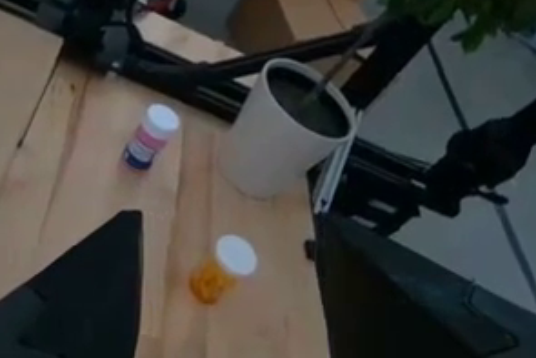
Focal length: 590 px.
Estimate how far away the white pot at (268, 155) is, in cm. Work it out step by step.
Actual size ≈ 10.9 cm
Edge pixels: (248, 100), (313, 165)
Size in pixels = √((313 - 248)² + (165 - 100)²) = 92 px
Distance from the camera = focal length × actual size / size in pixels = 590 × 10.9 / 92 = 69.9 cm
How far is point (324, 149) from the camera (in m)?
0.67
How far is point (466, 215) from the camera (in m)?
2.72
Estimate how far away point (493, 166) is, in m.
0.86
